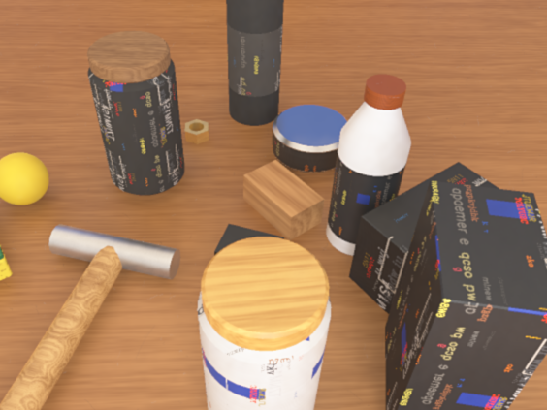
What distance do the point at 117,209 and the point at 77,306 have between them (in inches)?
5.30

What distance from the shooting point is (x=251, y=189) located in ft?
1.719

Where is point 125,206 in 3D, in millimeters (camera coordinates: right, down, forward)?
(-145, 2, 533)

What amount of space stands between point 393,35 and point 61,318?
0.629 meters

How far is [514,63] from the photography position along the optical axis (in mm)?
766

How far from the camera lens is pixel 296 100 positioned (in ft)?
2.230

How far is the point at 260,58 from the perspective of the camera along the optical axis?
578 millimetres

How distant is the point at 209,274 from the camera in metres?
0.282

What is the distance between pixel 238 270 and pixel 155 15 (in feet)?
2.182

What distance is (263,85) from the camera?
0.602m

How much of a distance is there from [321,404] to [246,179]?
0.221 metres

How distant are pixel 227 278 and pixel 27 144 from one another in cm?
41.5

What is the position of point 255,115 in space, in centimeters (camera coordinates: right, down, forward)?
(-2.1, -10.3, 62.8)

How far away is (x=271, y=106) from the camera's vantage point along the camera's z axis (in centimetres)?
62.7

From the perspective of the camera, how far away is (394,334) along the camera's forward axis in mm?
394

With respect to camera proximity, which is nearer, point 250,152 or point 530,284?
point 530,284

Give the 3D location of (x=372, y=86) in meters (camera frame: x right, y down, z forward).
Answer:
(0.073, -0.087, 0.403)

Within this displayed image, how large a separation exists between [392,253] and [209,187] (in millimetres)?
220

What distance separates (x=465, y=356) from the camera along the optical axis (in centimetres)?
29.7
